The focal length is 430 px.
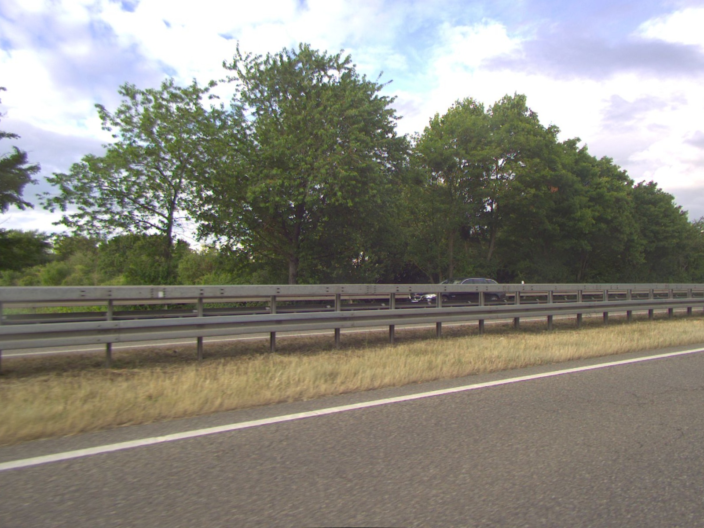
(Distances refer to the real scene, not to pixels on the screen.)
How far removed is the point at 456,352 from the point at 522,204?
20427 mm

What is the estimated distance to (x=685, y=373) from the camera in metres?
6.20

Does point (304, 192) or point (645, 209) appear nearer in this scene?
point (304, 192)

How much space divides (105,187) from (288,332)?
1129 cm

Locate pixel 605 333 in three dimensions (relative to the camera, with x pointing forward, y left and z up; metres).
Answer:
(9.48, -5.58, -1.48)

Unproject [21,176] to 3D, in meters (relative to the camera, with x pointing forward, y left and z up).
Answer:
(16.58, 12.53, 3.20)

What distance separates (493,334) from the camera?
9366 millimetres

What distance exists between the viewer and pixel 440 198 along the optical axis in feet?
97.1

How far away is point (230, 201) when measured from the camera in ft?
73.8

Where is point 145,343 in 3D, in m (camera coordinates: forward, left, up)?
(7.88, 3.74, -1.39)

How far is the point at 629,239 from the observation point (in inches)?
1255

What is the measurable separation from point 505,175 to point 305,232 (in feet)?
47.8

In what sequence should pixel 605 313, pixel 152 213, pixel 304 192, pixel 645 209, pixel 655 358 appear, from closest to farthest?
1. pixel 655 358
2. pixel 605 313
3. pixel 304 192
4. pixel 152 213
5. pixel 645 209

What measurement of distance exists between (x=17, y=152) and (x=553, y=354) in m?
22.3

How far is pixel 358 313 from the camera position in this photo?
8.52 meters

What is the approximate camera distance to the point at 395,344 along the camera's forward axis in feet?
27.6

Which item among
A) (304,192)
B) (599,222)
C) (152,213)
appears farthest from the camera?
(599,222)

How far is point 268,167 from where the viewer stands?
1821cm

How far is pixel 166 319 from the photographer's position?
6678 millimetres

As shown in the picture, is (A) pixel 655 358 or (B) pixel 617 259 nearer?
(A) pixel 655 358

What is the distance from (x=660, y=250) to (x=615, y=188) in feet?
36.8

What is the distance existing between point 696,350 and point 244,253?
2064cm

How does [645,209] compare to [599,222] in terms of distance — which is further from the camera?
[645,209]
